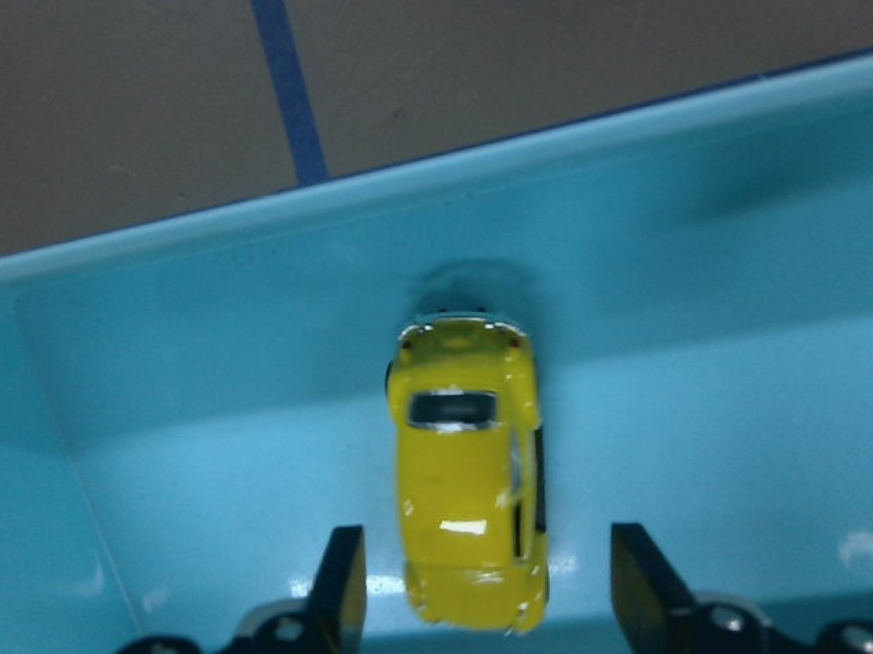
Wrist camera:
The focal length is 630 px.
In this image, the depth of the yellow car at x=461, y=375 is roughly 0.18 m.
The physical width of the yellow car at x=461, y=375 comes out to 0.05 m.
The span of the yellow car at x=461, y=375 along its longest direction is 0.10 m.
